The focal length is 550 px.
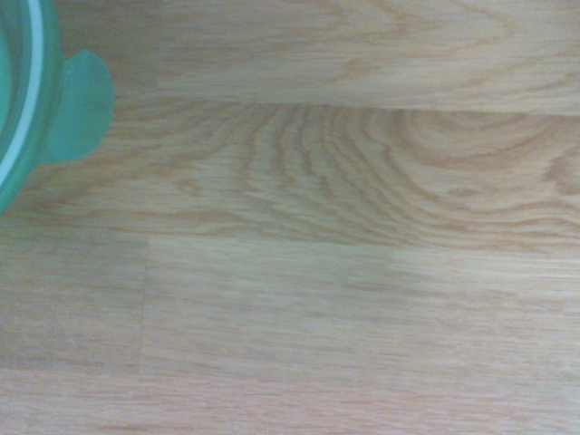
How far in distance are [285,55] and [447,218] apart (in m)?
0.094

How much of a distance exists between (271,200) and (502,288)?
0.098 m

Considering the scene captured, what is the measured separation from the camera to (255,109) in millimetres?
225

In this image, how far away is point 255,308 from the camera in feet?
0.727

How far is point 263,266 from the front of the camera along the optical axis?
0.729 feet

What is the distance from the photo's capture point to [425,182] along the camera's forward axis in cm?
22.1

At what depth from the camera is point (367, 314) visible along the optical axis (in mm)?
220

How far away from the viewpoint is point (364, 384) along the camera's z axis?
219 millimetres

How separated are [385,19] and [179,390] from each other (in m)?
0.172

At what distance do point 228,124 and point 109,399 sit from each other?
12.0 cm

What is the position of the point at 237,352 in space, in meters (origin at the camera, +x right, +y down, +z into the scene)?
(-0.022, 0.056, 0.221)

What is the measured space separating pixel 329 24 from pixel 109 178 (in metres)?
0.112

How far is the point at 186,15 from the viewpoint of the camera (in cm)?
23.2

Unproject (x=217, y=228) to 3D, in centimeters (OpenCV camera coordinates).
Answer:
(-3.0, 0.7, 22.3)

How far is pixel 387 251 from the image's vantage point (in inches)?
8.70

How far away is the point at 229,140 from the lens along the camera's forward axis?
0.225 metres

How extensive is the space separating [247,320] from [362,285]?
0.048 meters

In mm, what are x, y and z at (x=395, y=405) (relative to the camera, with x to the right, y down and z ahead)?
(41, 76, 218)
